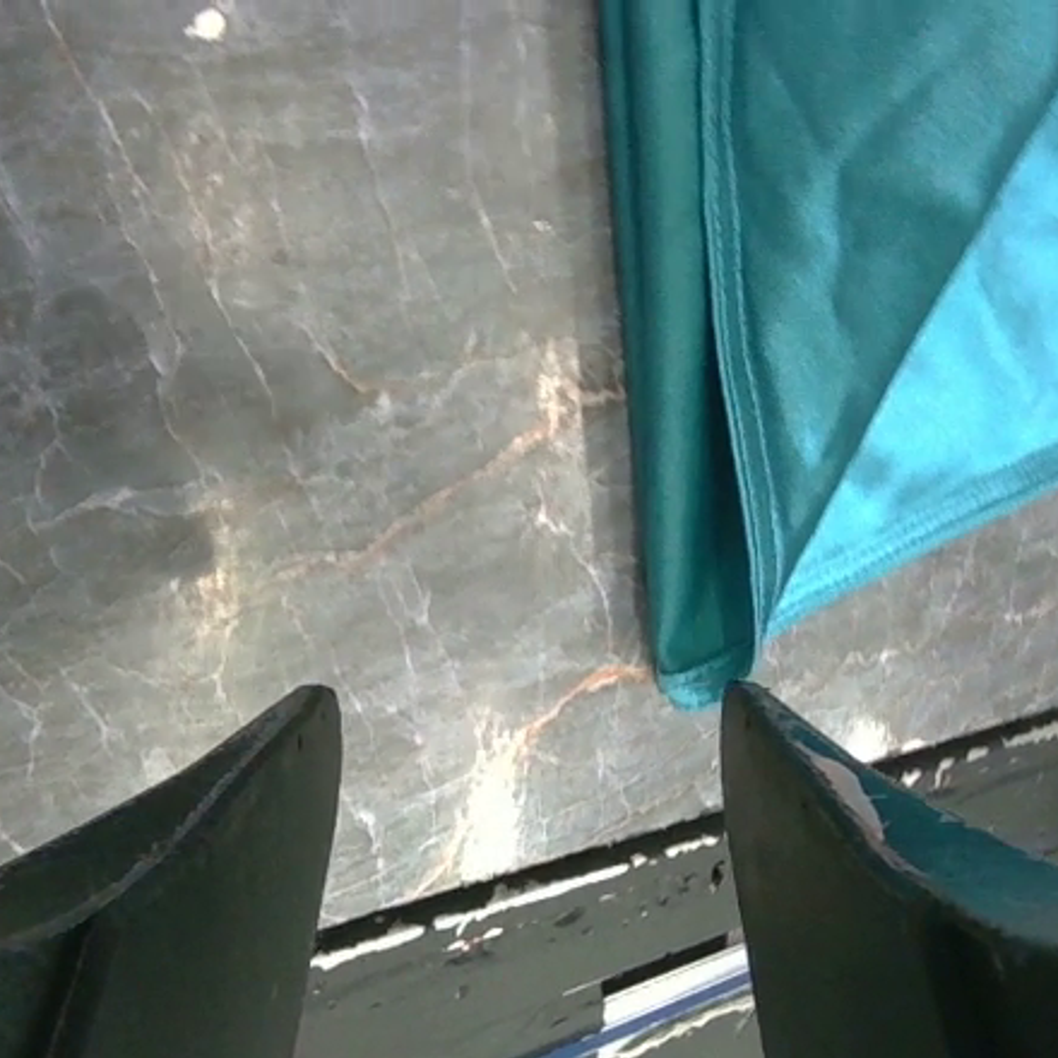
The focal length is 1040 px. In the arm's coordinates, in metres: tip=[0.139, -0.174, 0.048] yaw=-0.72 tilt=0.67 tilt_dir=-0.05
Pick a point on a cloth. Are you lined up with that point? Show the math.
Cloth: at (965, 193)
Where the gripper would land if lowered straight down: (390, 583)
Gap right in the picture ≈ 0.121 m
Gap up in the picture ≈ 0.058 m
Picture right, in the arm's axes = (cos(yaw), sin(yaw)) = (cos(-0.72), sin(-0.72)) = (0.752, -0.659)
Picture up, in the arm's axes = (-sin(yaw), cos(yaw)) = (0.659, 0.752)
Move = gap right × picture right + gap up × picture up = 0.121 × (0.752, -0.659) + 0.058 × (0.659, 0.752) = (0.129, -0.036) m
Goal = tip + move = (0.139, -0.174) + (0.129, -0.036) = (0.268, -0.210) m
Distance to move = √(0.129² + (-0.036)²) = 0.134 m
Lined up (within 0.02 m)? 0.134 ≥ 0.02, so no
